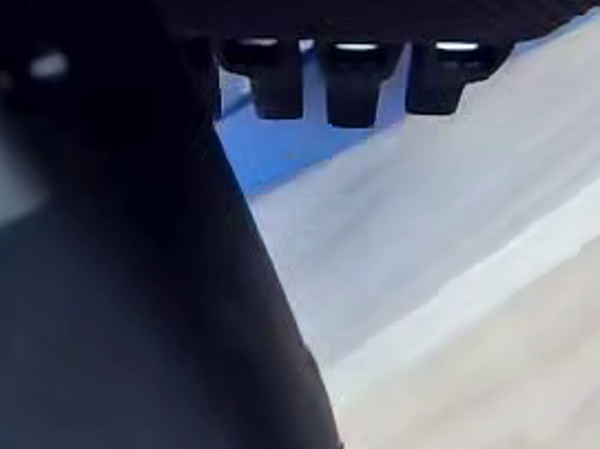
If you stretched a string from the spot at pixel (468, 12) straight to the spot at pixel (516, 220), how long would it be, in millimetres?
112mm
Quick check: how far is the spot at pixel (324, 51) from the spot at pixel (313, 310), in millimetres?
112mm
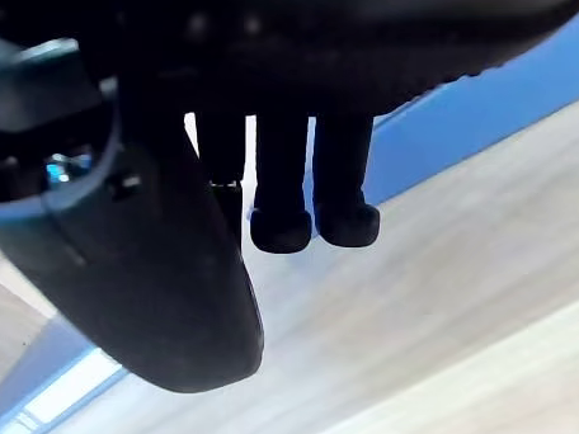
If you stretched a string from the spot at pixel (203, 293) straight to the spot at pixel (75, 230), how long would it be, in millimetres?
23mm
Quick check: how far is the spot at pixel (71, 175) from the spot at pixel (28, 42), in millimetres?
17mm
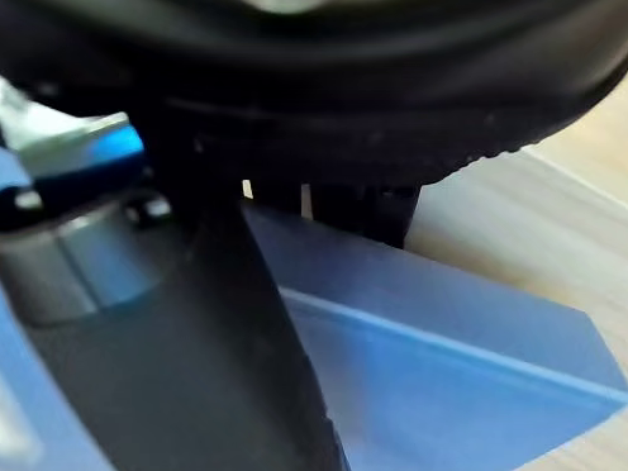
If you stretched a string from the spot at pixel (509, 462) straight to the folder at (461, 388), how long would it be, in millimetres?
43mm
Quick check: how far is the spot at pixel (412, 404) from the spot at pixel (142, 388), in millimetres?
74mm
